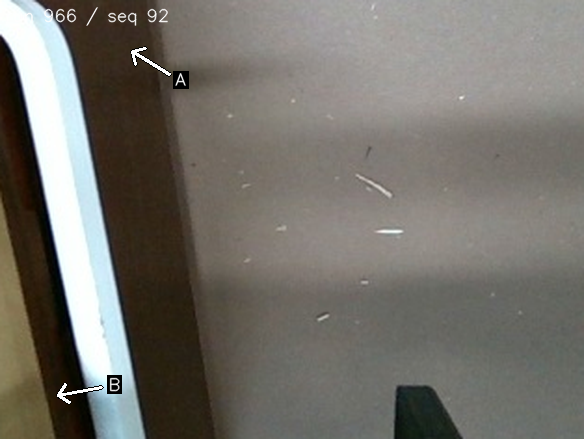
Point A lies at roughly 26.7 centimetres from the camera.
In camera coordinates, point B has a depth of 19.3 centimetres.
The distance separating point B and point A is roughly 13.4 centimetres.
